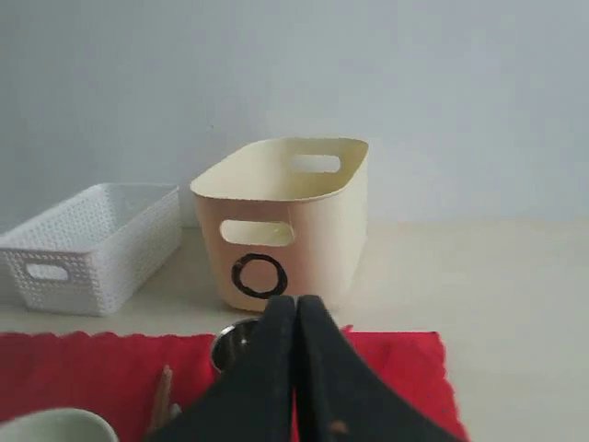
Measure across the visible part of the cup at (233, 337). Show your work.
Physical span ≈ 4.5 cm
Edge pixels: (212, 364), (251, 317)
Apparent span = √((251 - 212)² + (364 - 317)²) = 61 px
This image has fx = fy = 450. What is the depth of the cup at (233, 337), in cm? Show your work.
Depth = focal length × physical span / apparent span = 450 × 4.5 / 61 = 33.2 cm
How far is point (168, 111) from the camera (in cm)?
68.0
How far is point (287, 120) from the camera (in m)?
0.66
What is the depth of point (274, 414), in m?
0.07
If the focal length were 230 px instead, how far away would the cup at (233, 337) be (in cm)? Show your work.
Depth = focal length × physical span / apparent span = 230 × 4.5 / 61 = 17.0 cm
